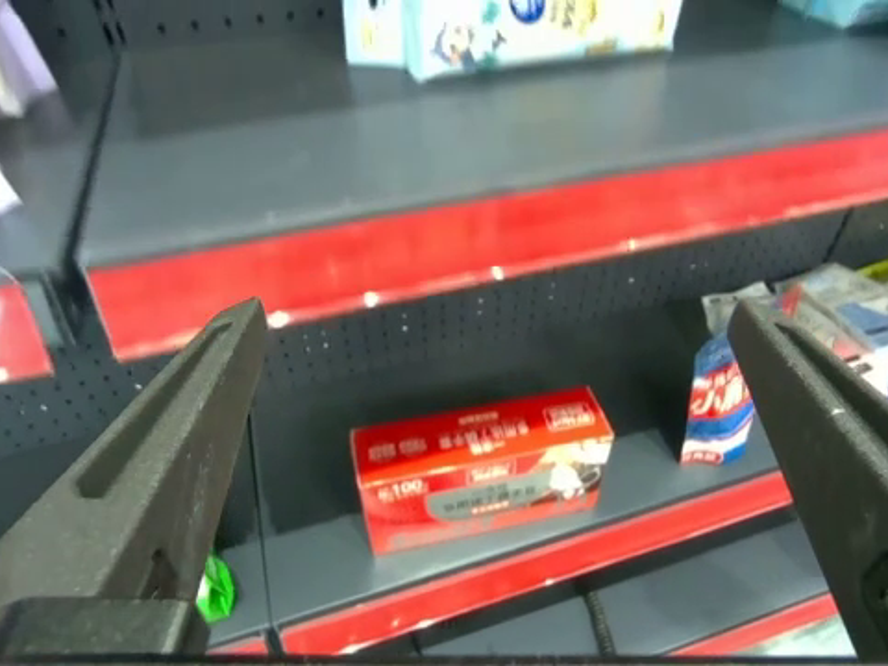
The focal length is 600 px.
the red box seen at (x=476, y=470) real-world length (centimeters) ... 23.8
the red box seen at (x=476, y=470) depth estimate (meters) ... 0.548
